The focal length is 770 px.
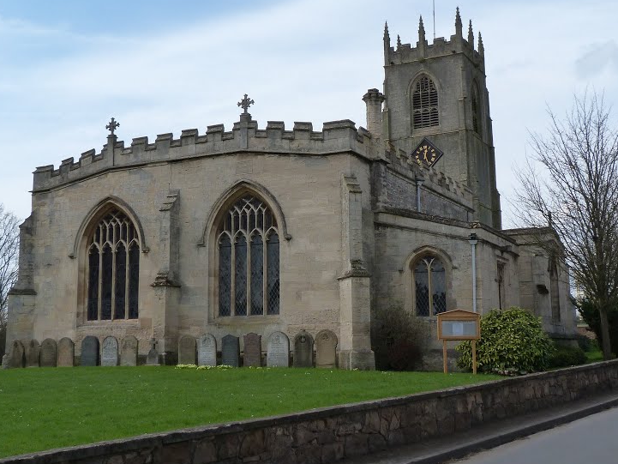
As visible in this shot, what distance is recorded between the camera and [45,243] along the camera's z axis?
29281 mm

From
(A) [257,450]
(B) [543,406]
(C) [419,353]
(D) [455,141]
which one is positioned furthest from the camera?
(D) [455,141]

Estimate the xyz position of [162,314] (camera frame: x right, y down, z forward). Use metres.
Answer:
(-4.71, 2.64, 24.86)

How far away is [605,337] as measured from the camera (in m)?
25.5

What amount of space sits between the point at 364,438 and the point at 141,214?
18.8 meters

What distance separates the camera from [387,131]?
170 feet

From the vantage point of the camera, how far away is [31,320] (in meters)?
28.8

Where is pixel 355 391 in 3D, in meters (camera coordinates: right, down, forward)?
(0.88, 3.03, 14.70)

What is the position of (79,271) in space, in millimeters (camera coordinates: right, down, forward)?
(-8410, 1436, 28284)

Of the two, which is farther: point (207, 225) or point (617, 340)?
point (617, 340)

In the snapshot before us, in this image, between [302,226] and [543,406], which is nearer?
[543,406]

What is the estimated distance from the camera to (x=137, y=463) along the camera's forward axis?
696 cm

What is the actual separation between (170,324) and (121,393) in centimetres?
1009

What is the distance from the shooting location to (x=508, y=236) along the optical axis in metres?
32.1

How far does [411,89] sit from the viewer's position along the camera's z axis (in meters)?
51.8

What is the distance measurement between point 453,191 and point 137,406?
969 inches

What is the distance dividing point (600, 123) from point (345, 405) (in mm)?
20235

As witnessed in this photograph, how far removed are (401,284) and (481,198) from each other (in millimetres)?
25853

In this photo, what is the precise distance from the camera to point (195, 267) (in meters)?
25.7

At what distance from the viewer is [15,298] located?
1129 inches

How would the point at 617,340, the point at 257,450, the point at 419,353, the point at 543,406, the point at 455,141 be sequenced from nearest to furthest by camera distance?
the point at 257,450 < the point at 543,406 < the point at 419,353 < the point at 617,340 < the point at 455,141

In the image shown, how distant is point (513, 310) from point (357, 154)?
7305 millimetres

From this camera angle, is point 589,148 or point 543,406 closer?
point 543,406
